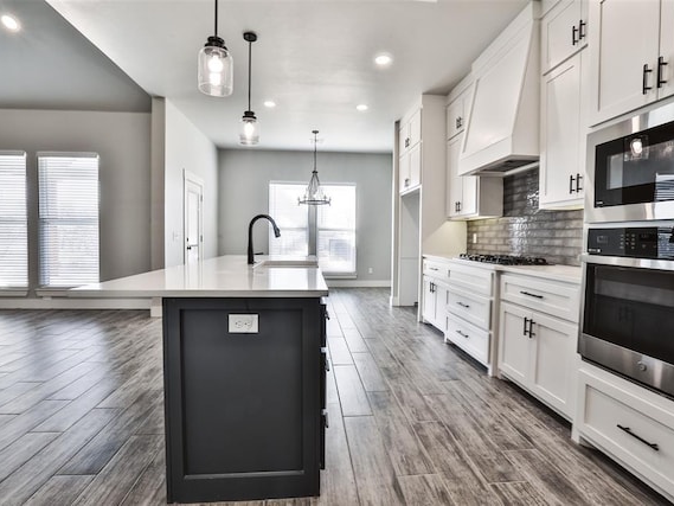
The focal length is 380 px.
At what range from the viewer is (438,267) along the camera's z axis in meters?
4.13

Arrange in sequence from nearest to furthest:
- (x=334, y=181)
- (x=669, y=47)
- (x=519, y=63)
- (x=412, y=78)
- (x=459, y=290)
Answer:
(x=669, y=47)
(x=519, y=63)
(x=459, y=290)
(x=412, y=78)
(x=334, y=181)

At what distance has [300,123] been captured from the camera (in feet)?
19.4

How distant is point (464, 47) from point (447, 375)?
2947 mm

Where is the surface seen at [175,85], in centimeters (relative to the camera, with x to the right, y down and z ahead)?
(-193, -201, 452)

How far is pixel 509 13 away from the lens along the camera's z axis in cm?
296

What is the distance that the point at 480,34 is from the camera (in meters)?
3.28

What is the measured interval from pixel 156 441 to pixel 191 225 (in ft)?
15.1

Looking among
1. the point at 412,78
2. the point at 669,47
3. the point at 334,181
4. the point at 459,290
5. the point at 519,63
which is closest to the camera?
the point at 669,47

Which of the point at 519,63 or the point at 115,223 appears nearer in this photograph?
the point at 519,63

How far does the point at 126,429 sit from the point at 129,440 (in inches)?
5.5

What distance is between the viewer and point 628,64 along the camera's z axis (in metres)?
1.68

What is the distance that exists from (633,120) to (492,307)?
66.4 inches

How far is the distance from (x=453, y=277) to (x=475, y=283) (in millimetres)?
487

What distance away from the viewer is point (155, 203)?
16.3 feet

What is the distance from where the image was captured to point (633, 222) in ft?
5.38

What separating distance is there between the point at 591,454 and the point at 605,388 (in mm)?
416

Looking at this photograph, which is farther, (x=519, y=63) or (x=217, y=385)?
(x=519, y=63)

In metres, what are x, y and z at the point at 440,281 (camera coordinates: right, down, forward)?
(1.12, 0.31, 4.08)

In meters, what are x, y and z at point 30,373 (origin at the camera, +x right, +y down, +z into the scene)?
(-2.44, 0.96, 2.99)

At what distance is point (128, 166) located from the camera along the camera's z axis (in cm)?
551

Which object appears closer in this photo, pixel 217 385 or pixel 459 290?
pixel 217 385

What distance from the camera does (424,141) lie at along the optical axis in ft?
15.3
